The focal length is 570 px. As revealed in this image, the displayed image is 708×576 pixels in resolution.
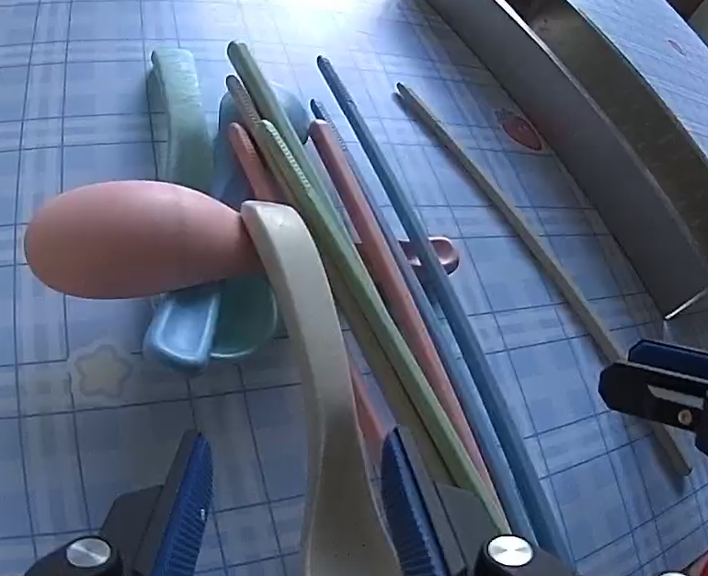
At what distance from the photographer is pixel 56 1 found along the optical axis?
0.225 m

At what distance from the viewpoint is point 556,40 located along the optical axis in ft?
1.164

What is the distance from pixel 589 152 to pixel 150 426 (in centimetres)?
24.8

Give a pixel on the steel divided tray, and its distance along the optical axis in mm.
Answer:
[618, 149], 257 mm

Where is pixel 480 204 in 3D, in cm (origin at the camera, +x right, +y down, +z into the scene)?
(5.7, -3.8, 25.0)

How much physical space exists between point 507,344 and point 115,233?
149 millimetres

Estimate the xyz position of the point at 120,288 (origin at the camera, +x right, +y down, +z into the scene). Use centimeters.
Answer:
(-6.1, 0.0, 14.0)

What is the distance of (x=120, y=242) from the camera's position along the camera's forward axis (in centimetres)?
13.9

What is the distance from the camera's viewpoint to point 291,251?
0.152 meters

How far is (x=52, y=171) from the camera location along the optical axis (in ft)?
0.592

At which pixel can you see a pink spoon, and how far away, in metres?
(122, 251), 0.139 metres

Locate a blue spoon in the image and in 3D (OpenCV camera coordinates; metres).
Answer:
(182, 334), at (-0.042, 0.011, 0.134)

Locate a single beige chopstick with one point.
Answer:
(528,242)

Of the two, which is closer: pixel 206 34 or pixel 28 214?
pixel 28 214

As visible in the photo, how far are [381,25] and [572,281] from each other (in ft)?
0.580

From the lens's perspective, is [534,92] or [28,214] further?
[534,92]

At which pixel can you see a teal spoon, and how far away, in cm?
[182, 116], 18.7 cm

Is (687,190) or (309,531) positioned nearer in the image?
(309,531)

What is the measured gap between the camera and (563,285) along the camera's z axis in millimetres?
243

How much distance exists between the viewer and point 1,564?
4.57 inches

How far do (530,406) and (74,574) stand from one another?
0.577 ft

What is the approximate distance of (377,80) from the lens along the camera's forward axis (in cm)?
27.0

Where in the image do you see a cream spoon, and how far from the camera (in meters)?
(329,416), 0.142 meters
